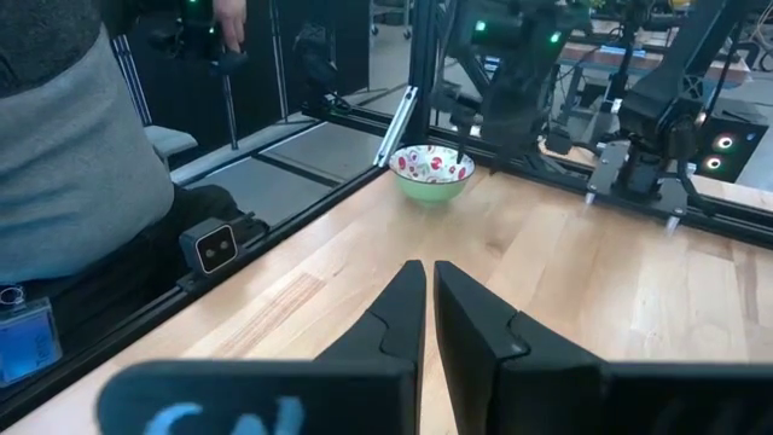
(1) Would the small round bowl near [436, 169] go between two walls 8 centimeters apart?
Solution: no
